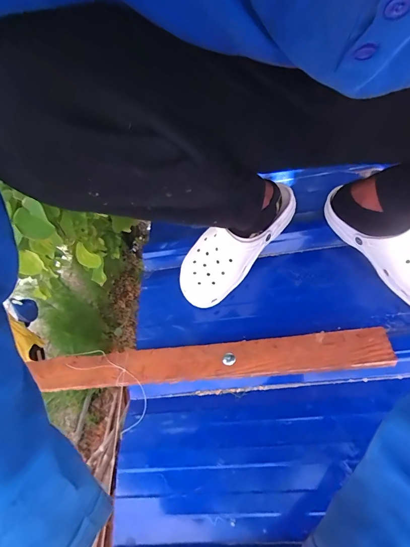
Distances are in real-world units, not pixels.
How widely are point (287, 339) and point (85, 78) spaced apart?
1.331 feet

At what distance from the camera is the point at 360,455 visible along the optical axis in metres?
0.403

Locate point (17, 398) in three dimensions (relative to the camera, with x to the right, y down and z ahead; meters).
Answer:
(-0.131, 0.088, 0.227)

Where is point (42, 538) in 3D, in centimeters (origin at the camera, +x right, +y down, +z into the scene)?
(-9.7, 15.7, 19.2)

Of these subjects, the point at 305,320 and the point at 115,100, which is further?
the point at 305,320

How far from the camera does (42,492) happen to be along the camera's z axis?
19.8 centimetres

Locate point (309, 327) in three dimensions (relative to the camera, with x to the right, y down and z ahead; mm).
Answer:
(172, 88, 533)

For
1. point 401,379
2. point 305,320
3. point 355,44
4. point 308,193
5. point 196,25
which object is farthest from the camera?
point 308,193

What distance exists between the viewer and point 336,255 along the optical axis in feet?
2.032

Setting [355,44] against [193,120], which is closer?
[355,44]

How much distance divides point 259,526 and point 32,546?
0.297m

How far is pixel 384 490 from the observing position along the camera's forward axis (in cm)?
27.2

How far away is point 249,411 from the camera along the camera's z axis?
46.5cm

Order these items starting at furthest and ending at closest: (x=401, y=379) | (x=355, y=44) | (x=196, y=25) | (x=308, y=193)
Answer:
1. (x=308, y=193)
2. (x=401, y=379)
3. (x=196, y=25)
4. (x=355, y=44)

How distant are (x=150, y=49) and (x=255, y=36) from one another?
8.1cm

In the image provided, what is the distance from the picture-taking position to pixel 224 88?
11.78 inches

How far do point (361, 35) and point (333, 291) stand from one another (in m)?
0.453

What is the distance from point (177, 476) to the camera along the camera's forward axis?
16.73 inches

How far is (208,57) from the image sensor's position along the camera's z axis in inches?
11.02

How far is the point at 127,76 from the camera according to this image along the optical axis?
0.792 feet

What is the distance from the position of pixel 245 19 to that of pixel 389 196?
0.366 meters

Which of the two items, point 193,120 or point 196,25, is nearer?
point 196,25

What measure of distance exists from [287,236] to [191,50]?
0.431 m
